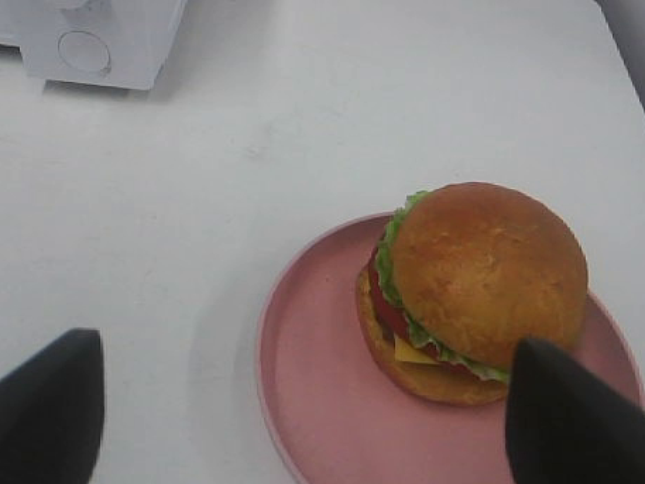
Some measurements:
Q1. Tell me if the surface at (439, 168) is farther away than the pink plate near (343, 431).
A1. yes

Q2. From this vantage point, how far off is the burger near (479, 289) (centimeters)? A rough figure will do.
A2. Somewhere near 33 cm.

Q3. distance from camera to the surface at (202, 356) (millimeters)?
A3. 394 mm.

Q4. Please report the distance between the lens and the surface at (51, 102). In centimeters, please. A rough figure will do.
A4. About 51 cm.

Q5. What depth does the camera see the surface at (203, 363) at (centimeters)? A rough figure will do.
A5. It's about 39 cm away.

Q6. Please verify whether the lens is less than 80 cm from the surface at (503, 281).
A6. yes

